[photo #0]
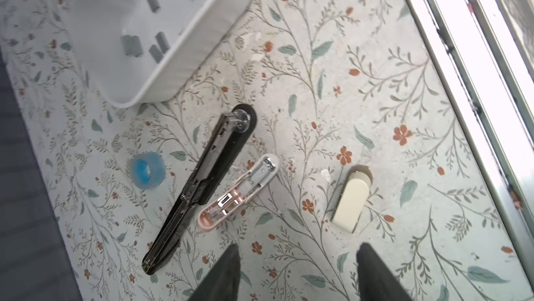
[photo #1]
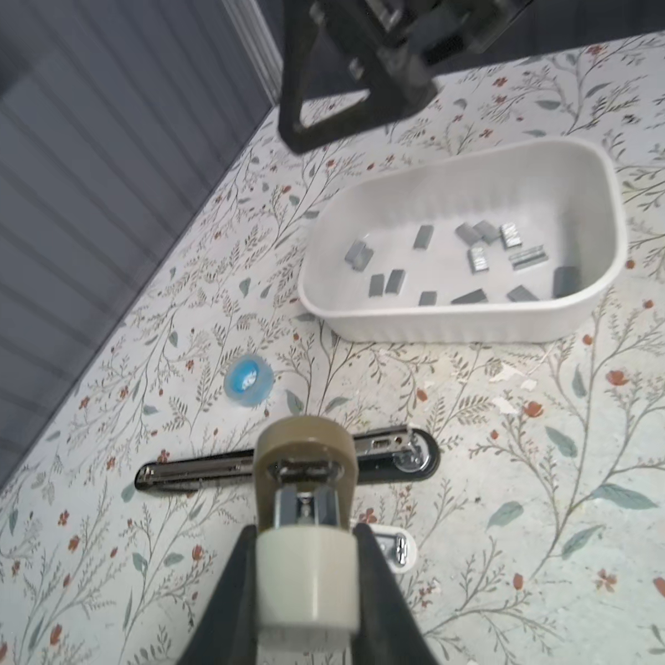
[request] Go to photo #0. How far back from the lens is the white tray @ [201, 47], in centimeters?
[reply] Looks like 26.8cm.
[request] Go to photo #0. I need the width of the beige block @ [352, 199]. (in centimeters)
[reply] I'd put it at 2.3cm.
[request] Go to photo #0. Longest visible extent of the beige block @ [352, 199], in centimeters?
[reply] I'd guess 5.9cm.
